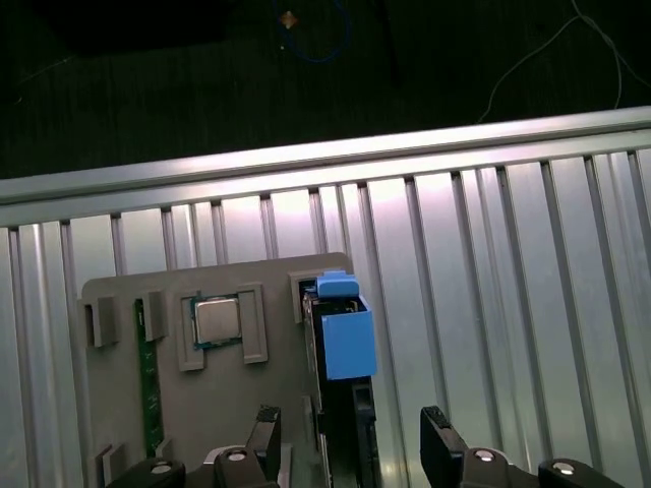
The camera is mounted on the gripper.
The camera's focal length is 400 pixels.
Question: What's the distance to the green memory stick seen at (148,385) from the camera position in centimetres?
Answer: 28.2 cm

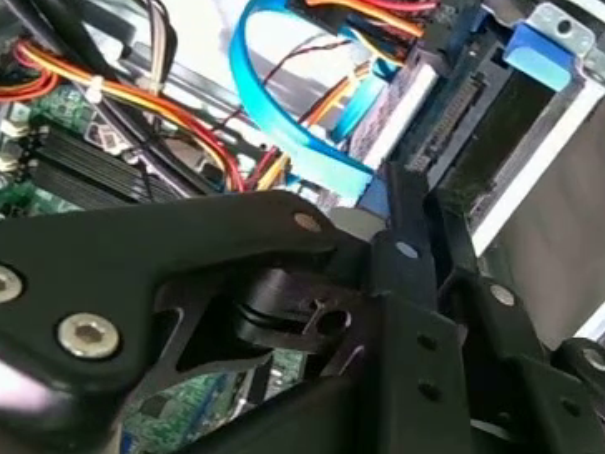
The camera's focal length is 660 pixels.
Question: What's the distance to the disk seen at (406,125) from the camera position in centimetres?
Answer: 18.5 cm

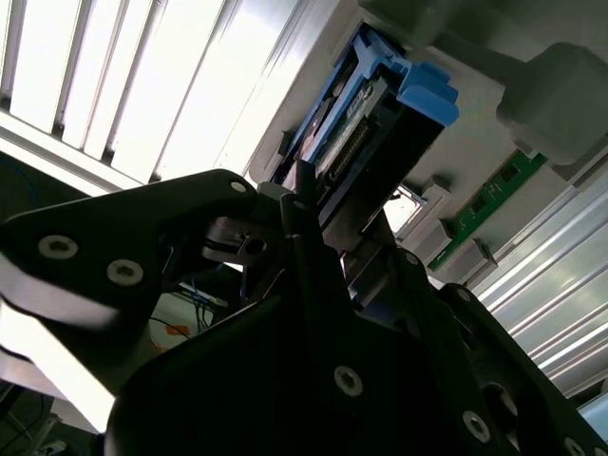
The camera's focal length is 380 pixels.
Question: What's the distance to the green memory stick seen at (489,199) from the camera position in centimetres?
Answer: 26.8 cm

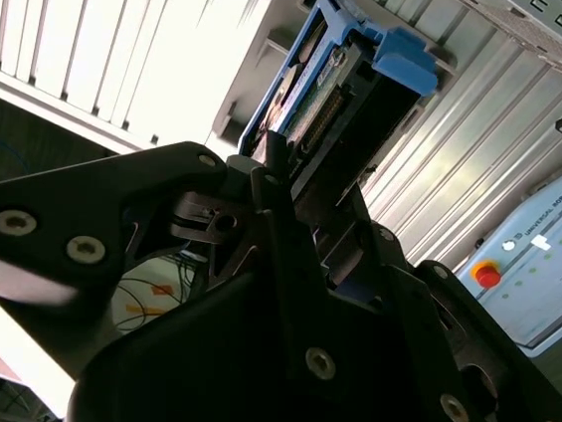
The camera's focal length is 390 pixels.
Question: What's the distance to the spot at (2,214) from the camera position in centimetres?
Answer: 6.7 cm

